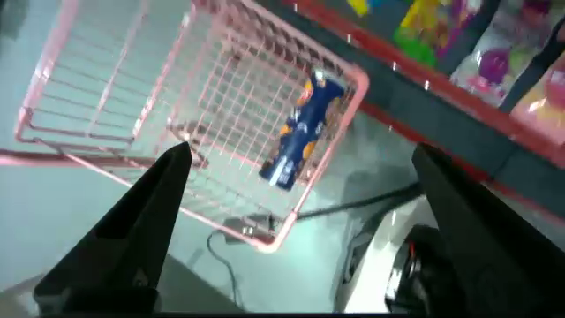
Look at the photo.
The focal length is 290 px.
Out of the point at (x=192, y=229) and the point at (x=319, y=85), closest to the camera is the point at (x=319, y=85).
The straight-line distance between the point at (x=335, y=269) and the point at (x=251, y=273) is 0.36 metres.
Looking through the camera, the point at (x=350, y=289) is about 0.96 metres away.
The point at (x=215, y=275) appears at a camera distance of 1.24 metres.
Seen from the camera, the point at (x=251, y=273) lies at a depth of 1.24 metres.
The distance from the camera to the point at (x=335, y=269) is 1.19 metres.
